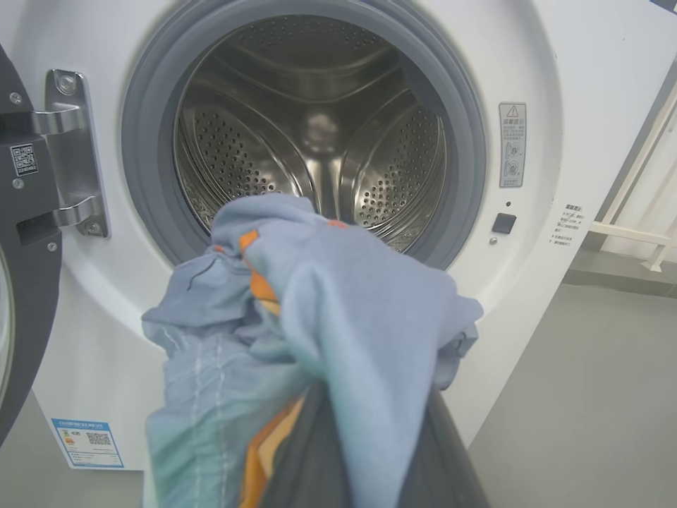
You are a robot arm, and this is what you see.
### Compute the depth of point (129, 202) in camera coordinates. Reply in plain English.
Along the camera's viewing axis, point (129, 202) is 34 cm out.

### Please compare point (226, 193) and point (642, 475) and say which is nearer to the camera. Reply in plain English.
In the comparison between point (226, 193) and point (642, 475), the closer to the camera is point (226, 193).

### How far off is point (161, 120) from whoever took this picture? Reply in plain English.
Point (161, 120) has a depth from the camera of 31 cm.

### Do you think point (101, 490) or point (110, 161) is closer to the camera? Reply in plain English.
Of point (101, 490) and point (110, 161), the lower depth value goes to point (110, 161).

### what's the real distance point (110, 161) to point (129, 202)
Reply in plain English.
Straight-line distance, point (110, 161) to point (129, 202): 4 cm.

